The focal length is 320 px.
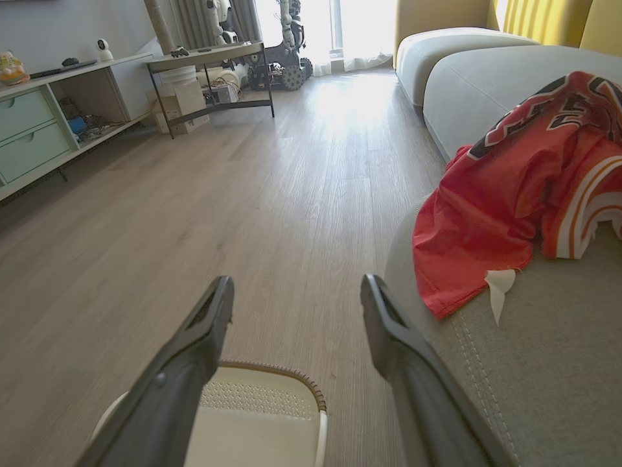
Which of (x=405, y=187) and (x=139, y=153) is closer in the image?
(x=405, y=187)

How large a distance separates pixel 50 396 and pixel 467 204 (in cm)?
87.8

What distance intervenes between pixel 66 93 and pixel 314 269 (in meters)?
2.217

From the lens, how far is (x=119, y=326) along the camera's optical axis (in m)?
0.807

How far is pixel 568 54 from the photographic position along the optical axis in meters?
1.047

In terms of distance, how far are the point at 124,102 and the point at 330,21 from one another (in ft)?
8.259

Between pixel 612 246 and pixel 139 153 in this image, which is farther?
pixel 139 153

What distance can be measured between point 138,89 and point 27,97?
813mm

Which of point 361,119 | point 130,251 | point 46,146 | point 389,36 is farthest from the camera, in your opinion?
point 389,36

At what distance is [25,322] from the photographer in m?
0.861

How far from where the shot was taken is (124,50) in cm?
250.8

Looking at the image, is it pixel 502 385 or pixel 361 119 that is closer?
pixel 502 385

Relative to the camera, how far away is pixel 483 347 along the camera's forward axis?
274 mm

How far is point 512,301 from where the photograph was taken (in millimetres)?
290

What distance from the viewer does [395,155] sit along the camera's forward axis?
4.862 feet

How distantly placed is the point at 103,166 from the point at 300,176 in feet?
4.525

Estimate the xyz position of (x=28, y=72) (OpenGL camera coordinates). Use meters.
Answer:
(-1.648, 0.943, -1.741)

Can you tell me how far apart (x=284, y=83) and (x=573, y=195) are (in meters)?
3.289

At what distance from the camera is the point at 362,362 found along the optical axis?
64.7cm

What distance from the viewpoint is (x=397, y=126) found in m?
1.822

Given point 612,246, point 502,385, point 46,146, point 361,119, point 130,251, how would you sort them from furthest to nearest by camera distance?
point 361,119 > point 46,146 > point 130,251 > point 612,246 > point 502,385

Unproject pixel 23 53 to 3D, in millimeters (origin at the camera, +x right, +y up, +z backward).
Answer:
(-1659, 1039, -1707)

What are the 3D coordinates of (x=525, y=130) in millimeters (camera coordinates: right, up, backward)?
(183, 88, -282)
